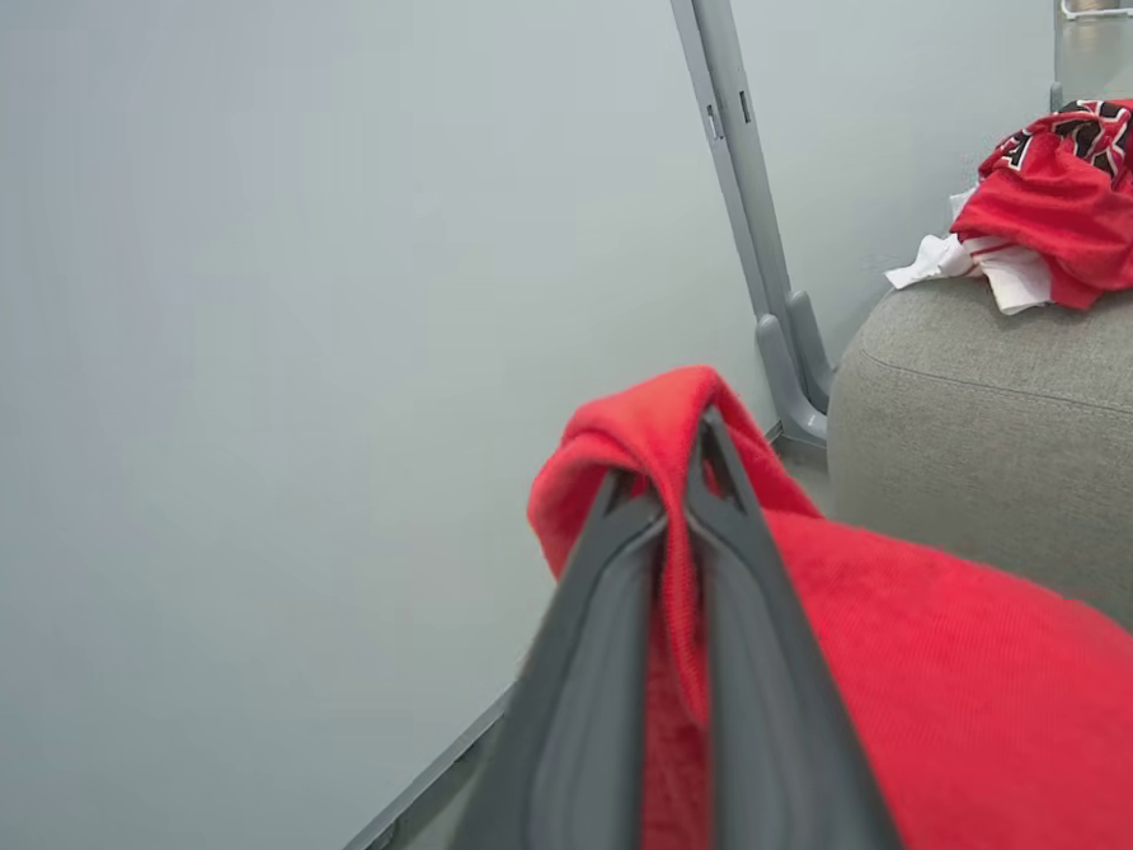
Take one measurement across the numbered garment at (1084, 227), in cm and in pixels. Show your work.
True span ≈ 12.9 cm
Opposite edges: (1050, 115), (1105, 295)
Span in pixels = √((1105 − 1050)² + (295 − 115)²) = 188 px
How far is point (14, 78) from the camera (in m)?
0.321
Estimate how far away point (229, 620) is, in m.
0.454
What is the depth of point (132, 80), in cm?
35.8
